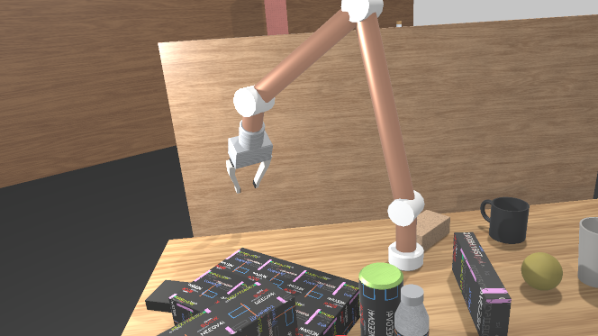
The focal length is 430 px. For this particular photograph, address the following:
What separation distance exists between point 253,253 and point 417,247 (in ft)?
1.07

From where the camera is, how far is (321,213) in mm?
1325

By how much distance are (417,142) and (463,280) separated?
23.31 inches

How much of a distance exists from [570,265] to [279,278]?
0.57 m

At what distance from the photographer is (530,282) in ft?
2.39

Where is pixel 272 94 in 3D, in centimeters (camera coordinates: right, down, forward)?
(-4.8, -13.8, 80.1)

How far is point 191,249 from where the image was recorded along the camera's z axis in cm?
99.5

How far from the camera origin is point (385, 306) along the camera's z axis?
0.61 m

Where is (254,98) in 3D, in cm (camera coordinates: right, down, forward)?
(-8.0, -12.6, 78.6)

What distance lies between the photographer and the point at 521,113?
1242 millimetres

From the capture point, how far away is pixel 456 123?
1.25 meters

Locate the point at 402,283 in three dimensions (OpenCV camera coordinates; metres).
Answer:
(0.151, 0.168, 0.613)

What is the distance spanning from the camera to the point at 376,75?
2.461 ft

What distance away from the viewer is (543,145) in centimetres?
127.8

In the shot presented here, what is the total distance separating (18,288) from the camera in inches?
79.32
